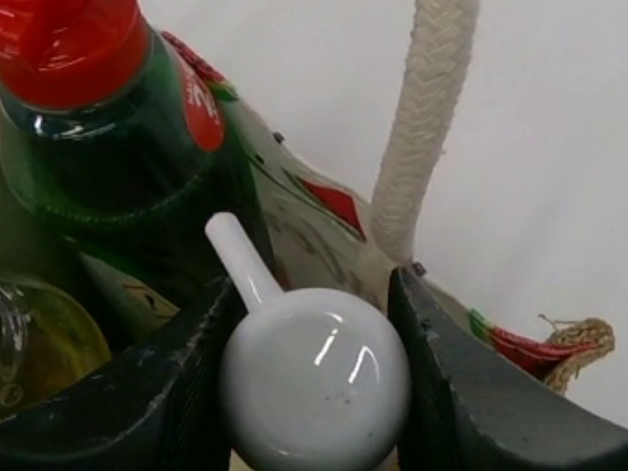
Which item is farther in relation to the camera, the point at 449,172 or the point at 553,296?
the point at 449,172

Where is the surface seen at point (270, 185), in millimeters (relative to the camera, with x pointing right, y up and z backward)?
(-11, 13, -192)

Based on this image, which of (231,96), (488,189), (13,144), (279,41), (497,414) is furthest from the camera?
(279,41)

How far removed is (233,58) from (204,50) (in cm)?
1.6

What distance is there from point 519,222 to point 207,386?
0.251 meters

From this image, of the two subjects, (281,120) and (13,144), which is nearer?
(13,144)

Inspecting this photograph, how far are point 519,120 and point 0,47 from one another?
0.276 m

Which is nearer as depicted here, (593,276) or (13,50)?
(13,50)

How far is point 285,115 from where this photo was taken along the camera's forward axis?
35.4 centimetres

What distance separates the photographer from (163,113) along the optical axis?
0.148m

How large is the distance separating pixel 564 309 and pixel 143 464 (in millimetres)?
272

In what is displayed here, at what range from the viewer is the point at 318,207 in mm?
179

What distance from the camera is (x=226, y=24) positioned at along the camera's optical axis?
0.378m

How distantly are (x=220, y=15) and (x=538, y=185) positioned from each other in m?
0.187

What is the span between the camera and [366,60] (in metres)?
0.366

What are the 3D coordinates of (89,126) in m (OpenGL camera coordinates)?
(-0.044, 0.021, -0.141)

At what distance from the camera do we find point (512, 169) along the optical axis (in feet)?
1.112

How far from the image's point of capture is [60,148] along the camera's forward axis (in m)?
0.145

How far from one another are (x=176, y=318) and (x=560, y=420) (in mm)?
63

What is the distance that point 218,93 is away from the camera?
0.177 metres

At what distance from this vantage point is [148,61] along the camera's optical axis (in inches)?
5.59

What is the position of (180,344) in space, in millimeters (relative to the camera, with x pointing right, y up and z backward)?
(-19, -15, -106)

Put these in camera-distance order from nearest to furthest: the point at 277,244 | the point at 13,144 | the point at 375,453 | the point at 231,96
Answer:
the point at 375,453 < the point at 13,144 < the point at 231,96 < the point at 277,244
